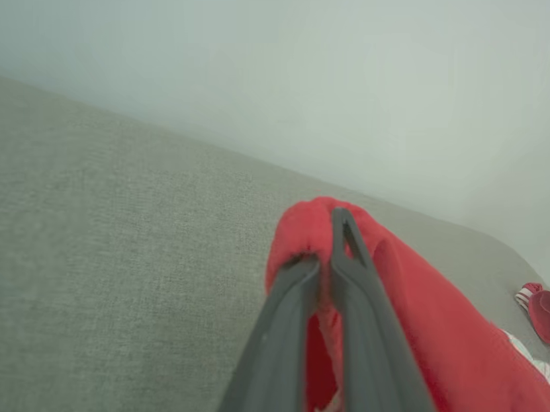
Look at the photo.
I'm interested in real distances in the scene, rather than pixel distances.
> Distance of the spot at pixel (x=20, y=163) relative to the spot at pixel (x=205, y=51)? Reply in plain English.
approx 0.285 meters
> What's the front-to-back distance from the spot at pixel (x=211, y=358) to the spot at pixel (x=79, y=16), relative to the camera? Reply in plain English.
Depth difference is 0.216 meters.
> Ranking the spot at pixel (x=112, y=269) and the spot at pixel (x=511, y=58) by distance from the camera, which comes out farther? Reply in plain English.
the spot at pixel (x=511, y=58)
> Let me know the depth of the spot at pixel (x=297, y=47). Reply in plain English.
Around 0.430 meters.
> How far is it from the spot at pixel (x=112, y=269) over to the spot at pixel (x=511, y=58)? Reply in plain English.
About 0.604 meters.
